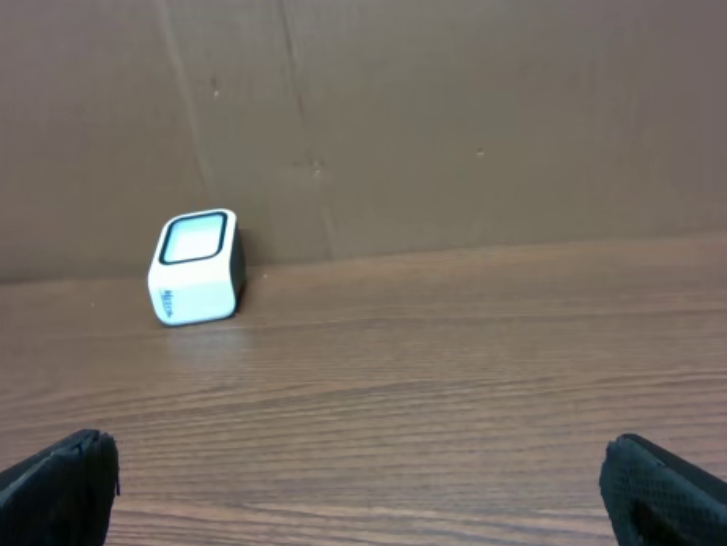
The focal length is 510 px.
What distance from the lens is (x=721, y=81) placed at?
1.685 ft

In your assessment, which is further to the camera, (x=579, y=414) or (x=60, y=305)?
(x=60, y=305)

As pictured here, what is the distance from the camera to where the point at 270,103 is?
23.37 inches

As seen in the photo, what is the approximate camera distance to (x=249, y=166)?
2.068 ft

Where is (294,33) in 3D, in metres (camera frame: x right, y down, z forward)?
(-0.076, -0.262, 0.557)

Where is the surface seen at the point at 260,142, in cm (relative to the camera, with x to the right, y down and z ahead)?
(-12.3, -15.7, 61.6)

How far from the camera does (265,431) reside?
15.26 inches

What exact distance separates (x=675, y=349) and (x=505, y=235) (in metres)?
0.253

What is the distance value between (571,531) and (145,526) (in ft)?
0.841

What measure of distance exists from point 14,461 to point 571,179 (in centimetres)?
59.7

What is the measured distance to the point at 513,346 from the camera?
43.6 centimetres

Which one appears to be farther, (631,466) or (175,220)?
(175,220)

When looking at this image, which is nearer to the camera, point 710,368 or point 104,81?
point 710,368

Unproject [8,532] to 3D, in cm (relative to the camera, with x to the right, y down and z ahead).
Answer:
(-4.7, 3.4, 6.7)

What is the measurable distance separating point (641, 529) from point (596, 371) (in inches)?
13.26

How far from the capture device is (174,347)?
520 mm

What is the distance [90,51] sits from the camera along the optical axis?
23.59 inches

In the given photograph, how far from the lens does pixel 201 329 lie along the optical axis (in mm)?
550

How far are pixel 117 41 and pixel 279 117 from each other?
207mm

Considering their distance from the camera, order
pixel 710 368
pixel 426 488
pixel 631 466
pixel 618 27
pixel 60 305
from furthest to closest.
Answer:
pixel 60 305
pixel 618 27
pixel 710 368
pixel 426 488
pixel 631 466

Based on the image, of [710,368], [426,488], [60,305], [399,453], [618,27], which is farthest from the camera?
[60,305]

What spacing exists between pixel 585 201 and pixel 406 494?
0.417 m

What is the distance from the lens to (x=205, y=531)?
31.4 centimetres
